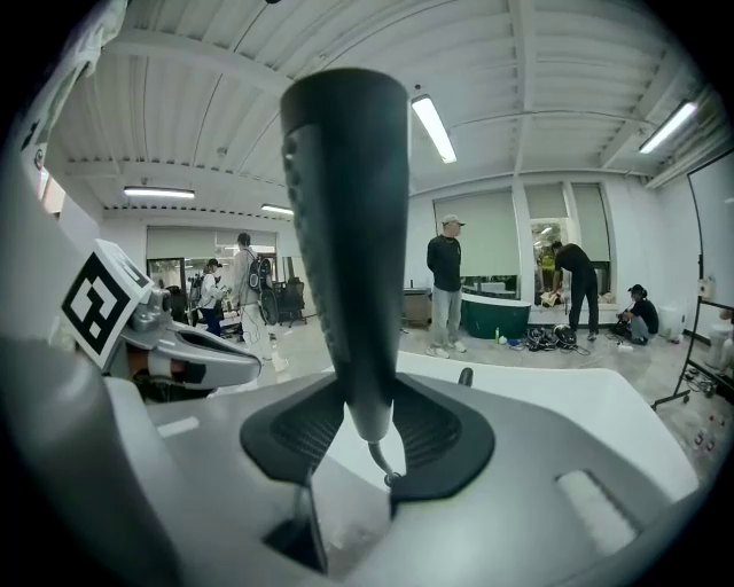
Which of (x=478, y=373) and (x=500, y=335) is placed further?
(x=500, y=335)

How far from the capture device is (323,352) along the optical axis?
2303 mm

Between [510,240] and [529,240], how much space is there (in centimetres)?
32.0

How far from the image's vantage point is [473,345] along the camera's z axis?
209.6cm

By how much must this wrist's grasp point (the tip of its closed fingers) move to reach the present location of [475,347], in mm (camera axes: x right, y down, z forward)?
(1386, 710, 1916)

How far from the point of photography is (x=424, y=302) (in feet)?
9.285

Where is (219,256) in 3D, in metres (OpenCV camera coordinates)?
(-3.856, -0.866, 3.579)

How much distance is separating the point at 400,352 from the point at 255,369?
0.961 m

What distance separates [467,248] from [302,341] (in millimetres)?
3375

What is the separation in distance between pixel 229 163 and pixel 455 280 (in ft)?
11.303

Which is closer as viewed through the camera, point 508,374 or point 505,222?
point 508,374

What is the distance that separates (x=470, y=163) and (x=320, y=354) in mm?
3777

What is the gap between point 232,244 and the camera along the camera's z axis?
12.349 ft

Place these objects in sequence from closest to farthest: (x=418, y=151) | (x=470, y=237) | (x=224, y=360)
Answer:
(x=224, y=360) < (x=418, y=151) < (x=470, y=237)

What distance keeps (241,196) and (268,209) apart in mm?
803

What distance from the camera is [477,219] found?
9.012 ft

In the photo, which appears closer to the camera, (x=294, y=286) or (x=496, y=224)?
(x=496, y=224)

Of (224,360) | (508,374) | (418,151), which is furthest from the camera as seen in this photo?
(418,151)

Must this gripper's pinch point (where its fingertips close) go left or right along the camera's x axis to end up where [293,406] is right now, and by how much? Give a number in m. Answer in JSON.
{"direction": "left", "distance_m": 0.023}

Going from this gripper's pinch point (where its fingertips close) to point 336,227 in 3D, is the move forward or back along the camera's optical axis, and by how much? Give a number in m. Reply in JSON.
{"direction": "back", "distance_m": 0.058}

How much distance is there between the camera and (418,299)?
9.470 ft

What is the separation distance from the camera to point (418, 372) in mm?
870

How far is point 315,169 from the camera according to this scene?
0.045m

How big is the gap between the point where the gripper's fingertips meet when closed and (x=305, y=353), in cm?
250.0

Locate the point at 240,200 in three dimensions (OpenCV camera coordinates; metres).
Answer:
(-2.733, -1.893, 2.902)

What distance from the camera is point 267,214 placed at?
13.206 ft

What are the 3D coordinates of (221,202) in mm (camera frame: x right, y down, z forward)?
(-3140, -1857, 2771)
